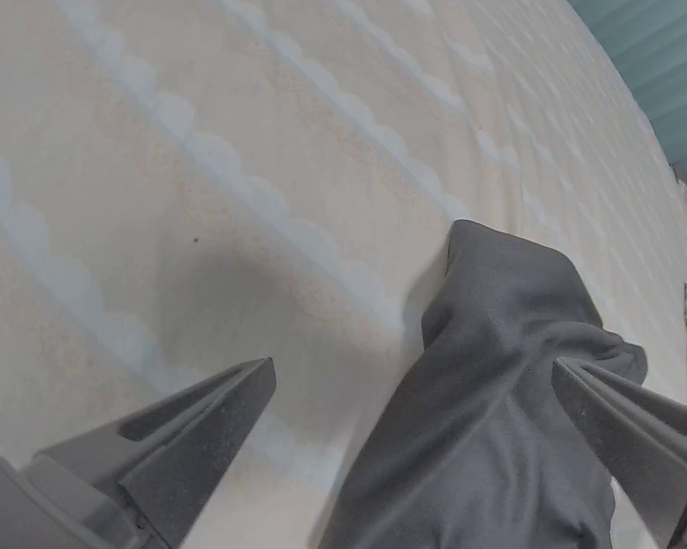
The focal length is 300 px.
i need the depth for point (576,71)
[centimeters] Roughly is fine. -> Along the camera's viewing axis, point (576,71) is 37 centimeters out.
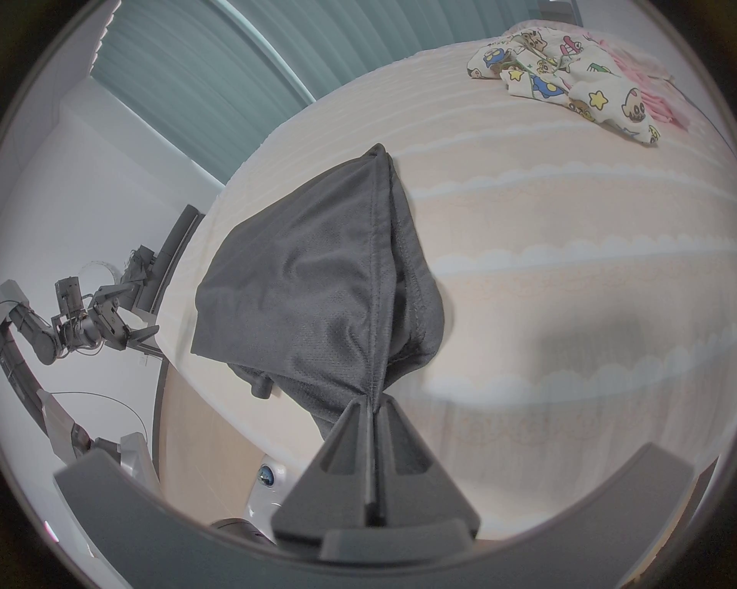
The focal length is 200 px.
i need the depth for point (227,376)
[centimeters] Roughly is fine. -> Along the camera's viewing axis, point (227,376) is 18 centimeters out.
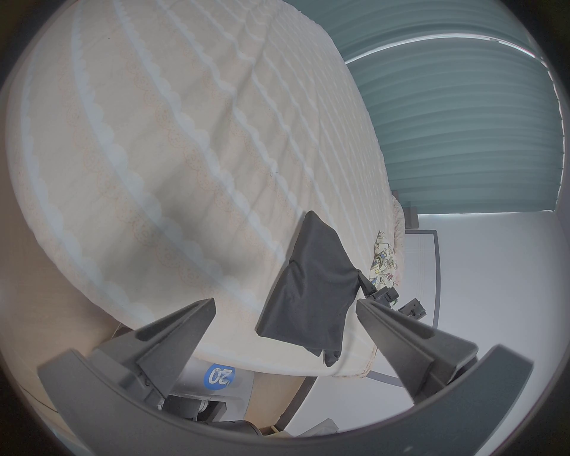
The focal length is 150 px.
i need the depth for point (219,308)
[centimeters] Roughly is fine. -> Along the camera's viewing axis, point (219,308) is 15 centimeters out.
